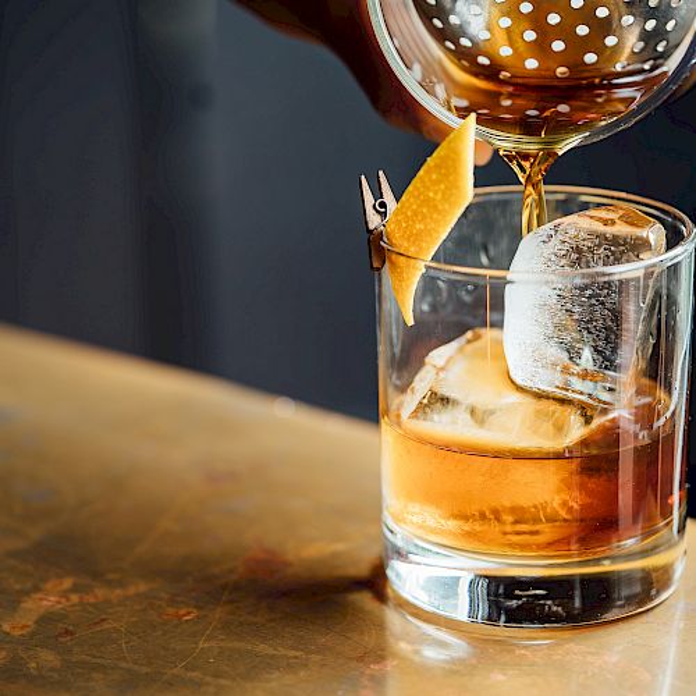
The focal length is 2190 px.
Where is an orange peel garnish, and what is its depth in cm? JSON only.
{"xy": [430, 212], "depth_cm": 58.4}
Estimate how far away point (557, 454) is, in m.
0.58
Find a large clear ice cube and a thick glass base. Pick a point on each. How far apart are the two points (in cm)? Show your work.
Large clear ice cube: at (582, 308), depth ~ 57.0 cm
Thick glass base: at (533, 582), depth ~ 58.8 cm
Gap in the image plane ~ 7.4 cm
Depth gap = 58.8 - 57.0 = 1.8 cm
Straight-line distance = sqrt(gap in the image plane**2 + depth gap**2) = sqrt(7.4**2 + 1.8**2) = 7.6 cm
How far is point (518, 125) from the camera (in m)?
0.59
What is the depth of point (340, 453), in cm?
74.6
